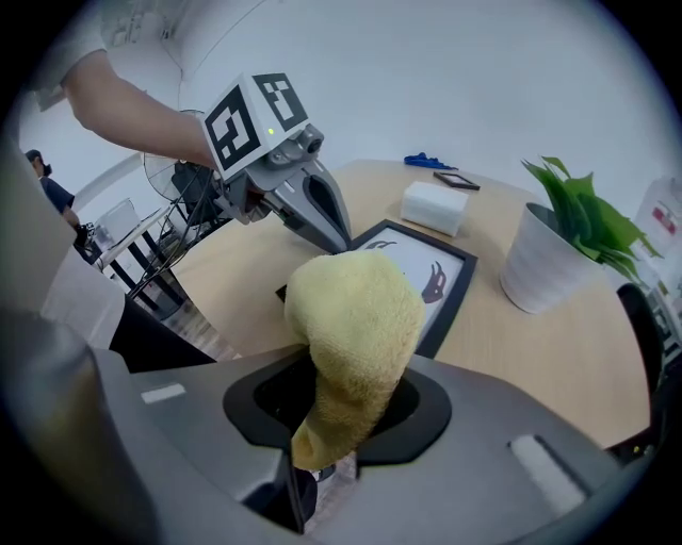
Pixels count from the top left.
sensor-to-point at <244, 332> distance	14.3 centimetres
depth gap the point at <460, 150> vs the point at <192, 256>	31.7 centimetres
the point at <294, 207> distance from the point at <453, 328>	19.0 centimetres
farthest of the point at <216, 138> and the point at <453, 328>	the point at <453, 328>
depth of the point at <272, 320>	15.2 centimetres
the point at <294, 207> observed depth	14.2 centimetres
